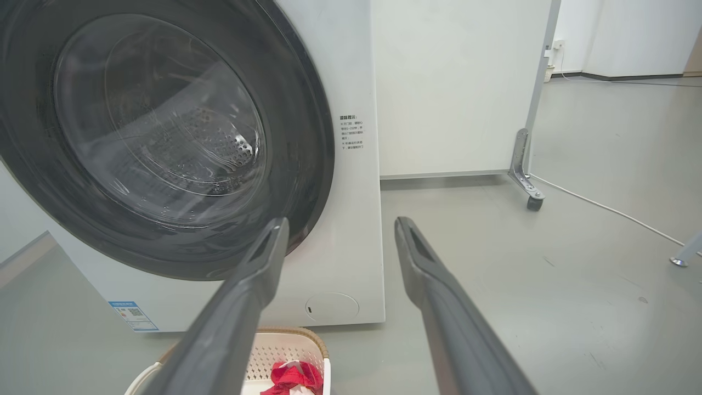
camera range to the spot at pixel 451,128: 959 mm
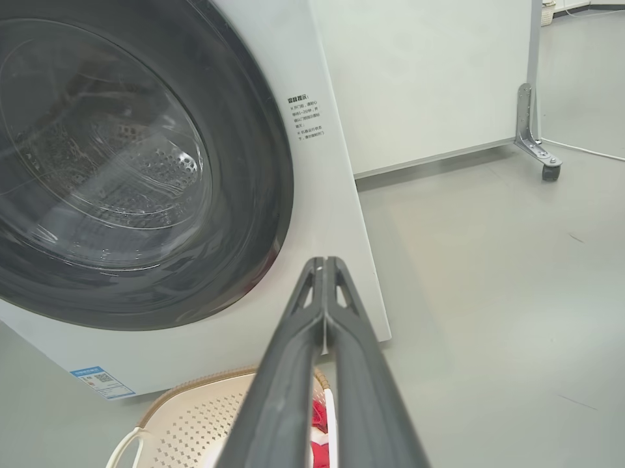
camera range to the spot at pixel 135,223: 478 mm
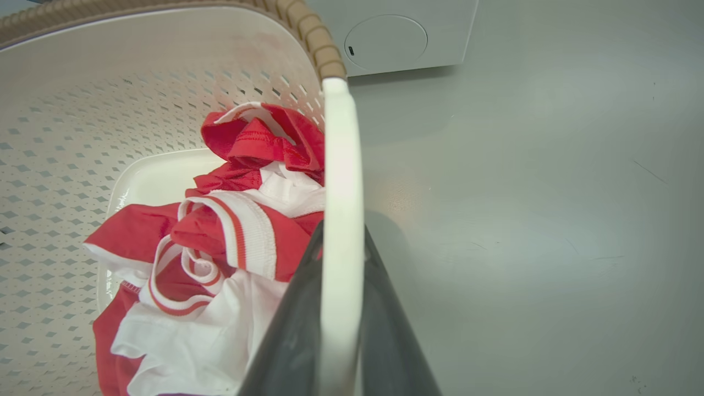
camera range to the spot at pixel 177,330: 129 mm
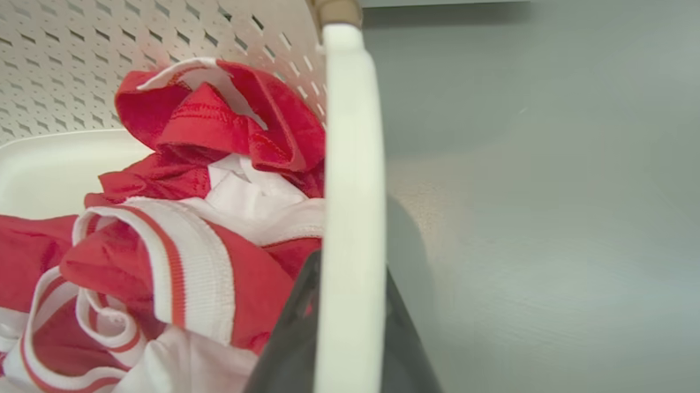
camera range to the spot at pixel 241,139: 185 mm
